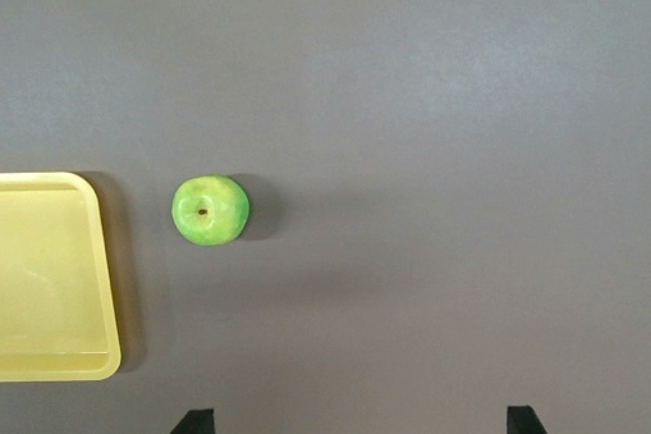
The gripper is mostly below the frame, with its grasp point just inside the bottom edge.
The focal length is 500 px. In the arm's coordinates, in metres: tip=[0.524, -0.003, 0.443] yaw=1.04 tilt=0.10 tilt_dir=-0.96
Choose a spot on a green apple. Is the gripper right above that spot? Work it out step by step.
Green apple: pixel (210, 205)
Spot straight below the gripper: (396, 210)
Error right in the image ~ -0.198 m
Error up in the image ~ 0.018 m
Image right, in the arm's axes = (cos(yaw), sin(yaw)) = (cos(1.04), sin(1.04)) = (0.506, 0.862)
Image up, in the arm's axes = (-sin(yaw), cos(yaw)) = (-0.862, 0.506)
Move = error right * image right + error up * image up = -0.198 * (0.506, 0.862) + 0.018 * (-0.862, 0.506) = (-0.116, -0.162) m
Goal = tip + move = (0.524, -0.003) + (-0.116, -0.162) = (0.408, -0.165) m
Distance to move = sqrt((-0.116)**2 + (-0.162)**2) = 0.199 m
Lined up (within 0.02 m)? 0.199 >= 0.02, so no
